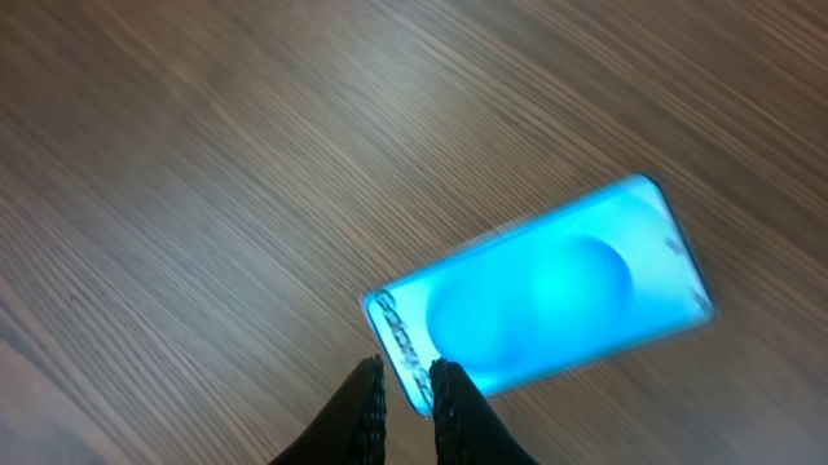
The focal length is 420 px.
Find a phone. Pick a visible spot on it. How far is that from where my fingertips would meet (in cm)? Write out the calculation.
Where the fingertips would meet: pixel (410, 382), depth ≈ 9.5 cm
Phone: pixel (576, 286), depth ≈ 19.1 cm
Forward = object depth - fingertip depth = 19.1 - 9.5 = 9.6 cm
Right of the fingertips ≈ 7.4 cm
Down from the fingertips ≈ -1.0 cm
Total distance = sqrt(forward^2 + right^2 + down^2) = sqrt(9.6^2 + 7.4^2 + (-1.0)^2) = 12.2 cm
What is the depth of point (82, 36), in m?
0.24
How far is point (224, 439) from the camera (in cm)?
25.5
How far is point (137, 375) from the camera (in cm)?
26.3
